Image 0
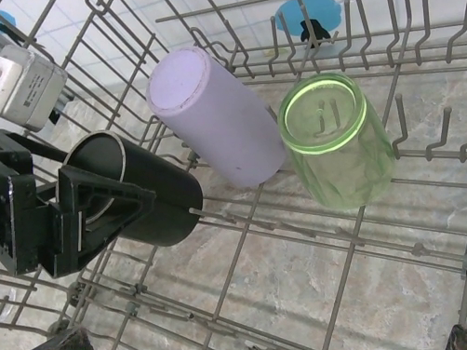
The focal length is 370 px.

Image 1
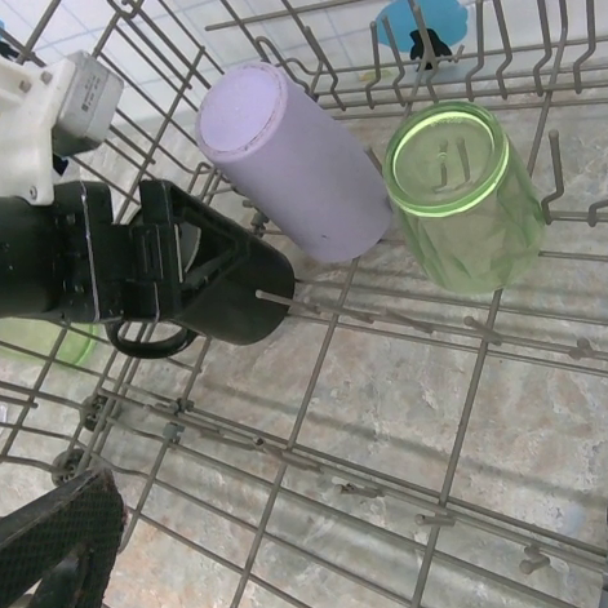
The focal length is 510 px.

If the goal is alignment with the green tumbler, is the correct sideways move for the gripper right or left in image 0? Right
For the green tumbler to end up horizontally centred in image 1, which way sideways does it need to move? Left
